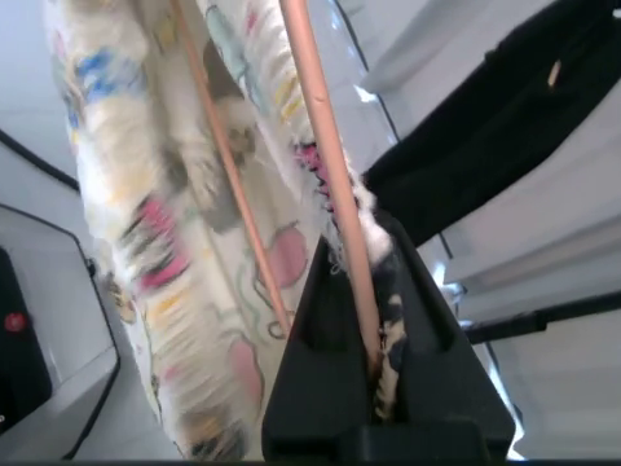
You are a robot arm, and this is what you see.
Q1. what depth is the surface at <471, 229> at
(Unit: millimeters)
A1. The surface at <471, 229> sits about 1474mm away.

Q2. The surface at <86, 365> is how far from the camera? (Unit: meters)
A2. Close to 0.692m.

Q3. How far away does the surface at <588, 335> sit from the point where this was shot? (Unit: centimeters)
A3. Depth: 117.7cm.

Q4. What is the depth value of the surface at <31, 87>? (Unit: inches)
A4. The surface at <31, 87> sits about 41.9in away.

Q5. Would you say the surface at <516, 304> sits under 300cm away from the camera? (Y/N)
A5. Y

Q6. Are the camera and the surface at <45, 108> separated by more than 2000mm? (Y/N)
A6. N

